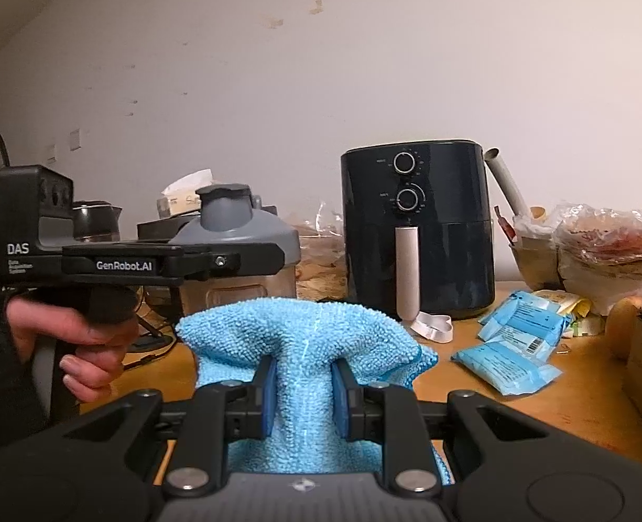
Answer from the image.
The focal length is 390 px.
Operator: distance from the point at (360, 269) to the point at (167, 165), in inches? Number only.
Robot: 37.9
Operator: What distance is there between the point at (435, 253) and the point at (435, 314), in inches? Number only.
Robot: 3.9
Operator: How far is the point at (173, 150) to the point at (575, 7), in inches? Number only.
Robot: 55.9
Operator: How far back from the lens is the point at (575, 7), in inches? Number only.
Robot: 30.3
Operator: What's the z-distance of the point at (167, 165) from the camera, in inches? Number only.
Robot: 51.4
